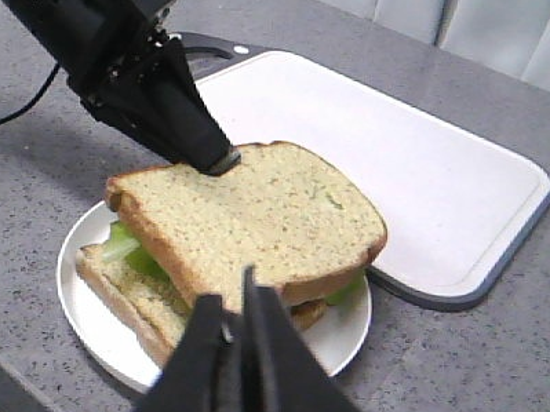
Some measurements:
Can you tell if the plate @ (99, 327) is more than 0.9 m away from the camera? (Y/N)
N

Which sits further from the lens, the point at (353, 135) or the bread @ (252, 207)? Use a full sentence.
Of the bread @ (252, 207) and the point at (353, 135), the more distant from the viewpoint is the point at (353, 135).

